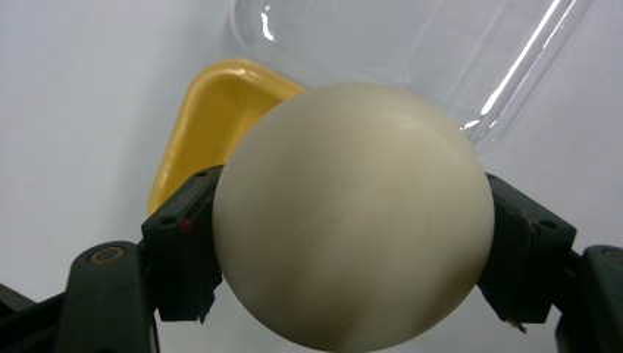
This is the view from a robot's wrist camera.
I need to know: is the spot at pixel (52, 119) over 9.9cm from the camera? (Y/N)
Y
Check whether the distance from the camera to the spot at pixel (215, 324) is below 30cm. (Y/N)
Y
What's the distance from my viewpoint to the spot at pixel (313, 208)? Report lengths in centimeters. Digits only.
7.0
depth of the spot at pixel (400, 328)
Report lengths in centimeters. Digits only.
7.6
Does the camera see the spot at pixel (388, 284) from a shorter distance than the spot at pixel (224, 53)? (Y/N)
Y
The spot at pixel (22, 56) is how far from the camera? Report lengths in centimeters. Digits only.
18.0
What distance separates the spot at pixel (215, 324) from the spot at pixel (313, 208)? Report lengths in centimeters. Digits only.
17.1
Please determine how far apart the spot at pixel (224, 53) and the spot at pixel (400, 328) are. Report lengths in centimeters. Digits only.
14.6
